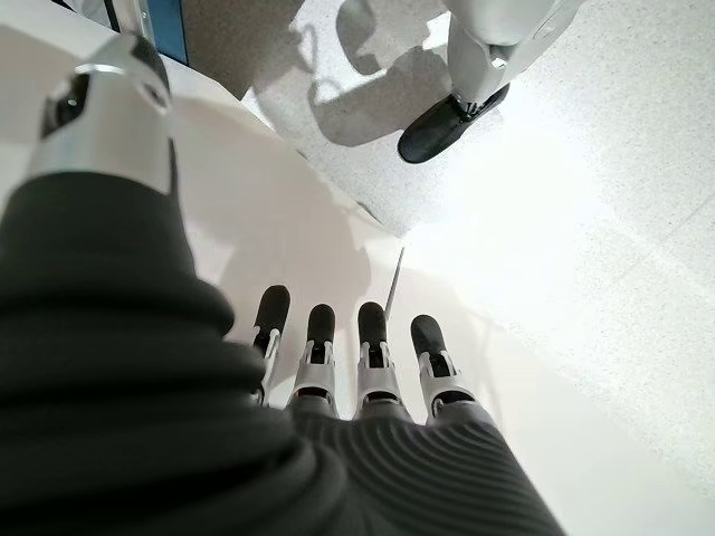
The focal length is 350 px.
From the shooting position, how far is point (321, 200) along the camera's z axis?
427 mm

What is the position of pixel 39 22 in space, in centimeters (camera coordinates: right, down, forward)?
(-23.0, -17.6, 27.8)

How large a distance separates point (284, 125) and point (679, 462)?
866 mm

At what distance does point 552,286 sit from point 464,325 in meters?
0.261

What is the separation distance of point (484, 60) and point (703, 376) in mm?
613

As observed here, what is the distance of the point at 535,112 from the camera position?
1.796ft

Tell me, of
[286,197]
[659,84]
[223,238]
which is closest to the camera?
[223,238]

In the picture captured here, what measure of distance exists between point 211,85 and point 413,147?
12.92 inches

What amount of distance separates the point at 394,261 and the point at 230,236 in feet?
0.861

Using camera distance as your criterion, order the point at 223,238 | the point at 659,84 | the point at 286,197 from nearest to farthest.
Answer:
the point at 223,238
the point at 286,197
the point at 659,84

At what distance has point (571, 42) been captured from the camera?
1.720 feet

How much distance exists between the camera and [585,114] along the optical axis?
0.534 m

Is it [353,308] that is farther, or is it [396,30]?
[396,30]

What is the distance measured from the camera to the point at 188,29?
64.1 centimetres

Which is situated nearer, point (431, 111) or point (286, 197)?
point (286, 197)

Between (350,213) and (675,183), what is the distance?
484 mm

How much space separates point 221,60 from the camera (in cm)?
63.6

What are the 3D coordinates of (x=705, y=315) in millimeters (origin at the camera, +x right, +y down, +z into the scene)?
(561, 102, 538)

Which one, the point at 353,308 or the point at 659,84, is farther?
the point at 659,84

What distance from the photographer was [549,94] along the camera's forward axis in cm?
54.0

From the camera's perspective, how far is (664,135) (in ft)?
1.699

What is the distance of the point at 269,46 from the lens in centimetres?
61.2

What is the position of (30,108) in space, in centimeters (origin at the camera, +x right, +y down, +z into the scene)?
(-15.1, -6.9, 17.7)
